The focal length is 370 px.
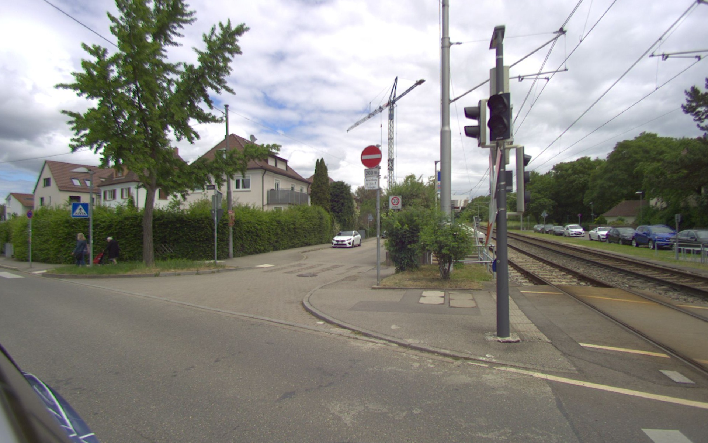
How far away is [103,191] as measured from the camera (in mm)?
48593

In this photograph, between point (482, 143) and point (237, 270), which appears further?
point (237, 270)

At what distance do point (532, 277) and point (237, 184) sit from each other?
109 feet

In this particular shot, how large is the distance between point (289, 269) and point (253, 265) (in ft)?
7.37

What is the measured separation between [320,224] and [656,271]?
25149 millimetres

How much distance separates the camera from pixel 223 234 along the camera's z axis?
65.5 feet

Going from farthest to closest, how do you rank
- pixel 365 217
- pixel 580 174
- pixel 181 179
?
pixel 580 174 → pixel 365 217 → pixel 181 179

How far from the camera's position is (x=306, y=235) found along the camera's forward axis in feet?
101

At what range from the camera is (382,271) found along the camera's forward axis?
1521cm

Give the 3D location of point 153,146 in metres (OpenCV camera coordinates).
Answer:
(-7.56, -2.79, 14.31)

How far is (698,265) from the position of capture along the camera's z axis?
591 inches

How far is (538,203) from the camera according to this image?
78.9m

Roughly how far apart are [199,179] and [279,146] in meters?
4.06

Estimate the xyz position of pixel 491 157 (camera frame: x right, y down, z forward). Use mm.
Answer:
(1937, -819, 4983)

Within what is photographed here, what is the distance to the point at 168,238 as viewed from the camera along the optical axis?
18312mm

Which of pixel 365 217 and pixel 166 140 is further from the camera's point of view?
pixel 365 217

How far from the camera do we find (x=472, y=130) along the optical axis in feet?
17.1

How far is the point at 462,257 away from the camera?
29.7 ft

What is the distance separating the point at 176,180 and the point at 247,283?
21.7ft

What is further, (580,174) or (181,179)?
(580,174)

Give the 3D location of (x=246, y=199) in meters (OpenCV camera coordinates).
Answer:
(-9.80, -1.95, 35.40)

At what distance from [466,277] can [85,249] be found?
16.0 meters

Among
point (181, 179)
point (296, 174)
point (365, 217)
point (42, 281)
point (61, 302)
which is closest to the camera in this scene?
point (61, 302)
